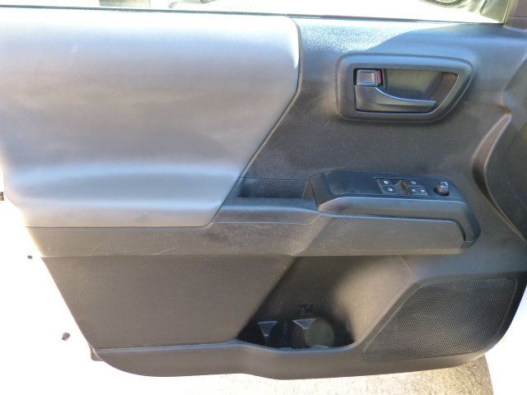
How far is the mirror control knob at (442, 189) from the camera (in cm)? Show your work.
Edges: (442, 180), (442, 196)
Physical size ≈ 2.4 cm
Apparent size = 196 - 180 = 16 px
Focal length ≈ 380 px
Distance = focal length * physical size / apparent size = 380 * 2.4 / 16 = 57.0 cm
